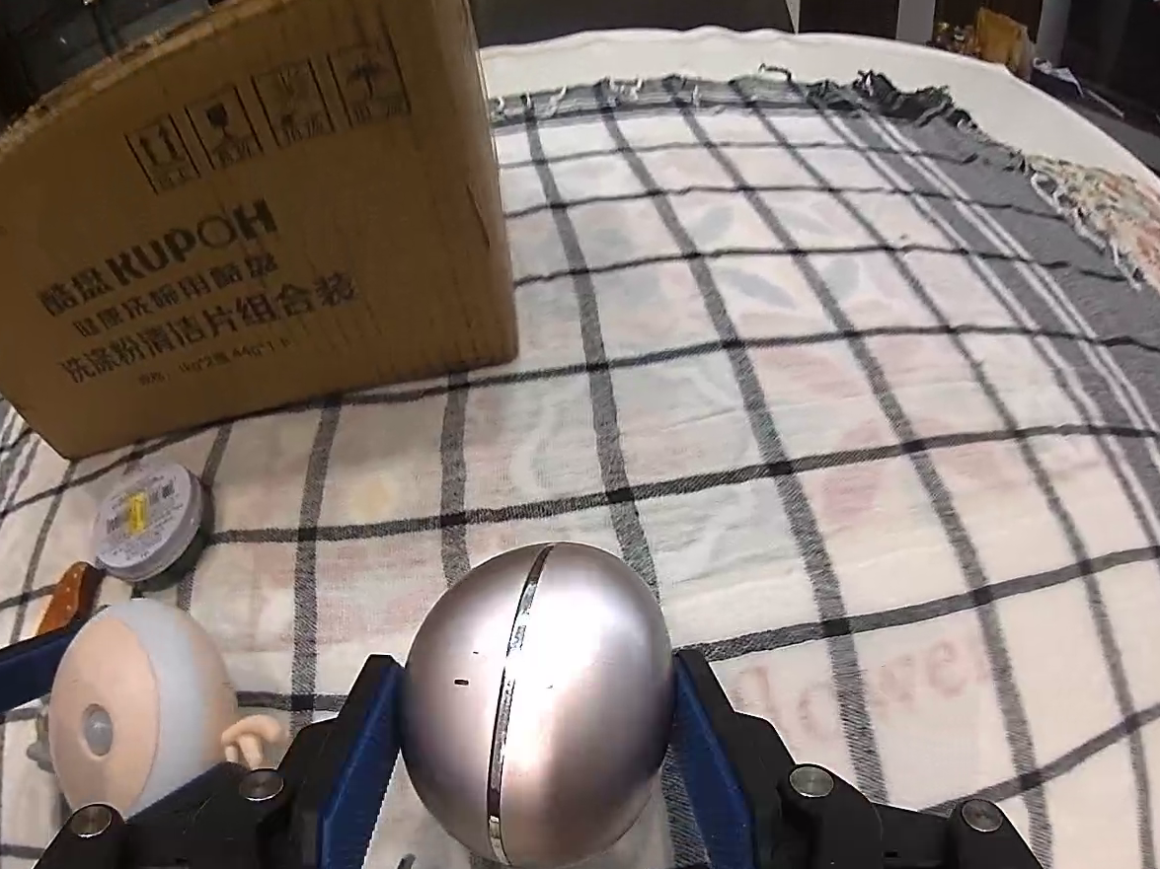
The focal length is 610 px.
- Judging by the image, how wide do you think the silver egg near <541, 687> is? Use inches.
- About 2.0 inches.
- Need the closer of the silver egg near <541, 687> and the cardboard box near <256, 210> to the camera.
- The silver egg.
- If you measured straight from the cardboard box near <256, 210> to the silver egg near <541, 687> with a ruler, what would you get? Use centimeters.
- About 15.3 centimeters.
